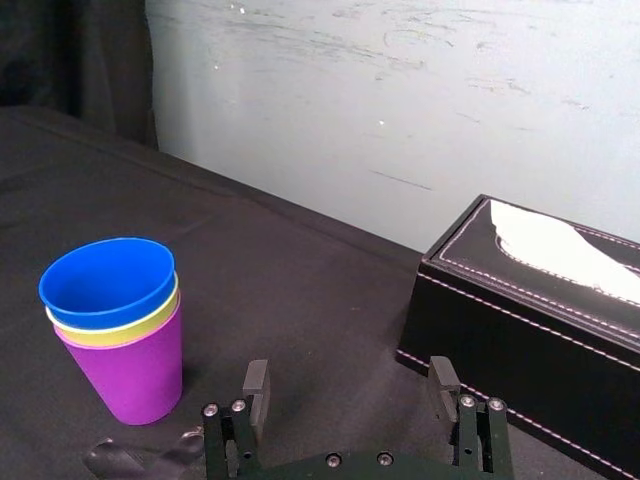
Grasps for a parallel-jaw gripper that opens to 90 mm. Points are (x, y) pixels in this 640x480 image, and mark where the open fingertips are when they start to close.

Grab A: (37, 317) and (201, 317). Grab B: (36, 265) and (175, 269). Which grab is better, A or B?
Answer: A

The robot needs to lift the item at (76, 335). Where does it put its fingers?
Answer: [[32, 341], [198, 288]]

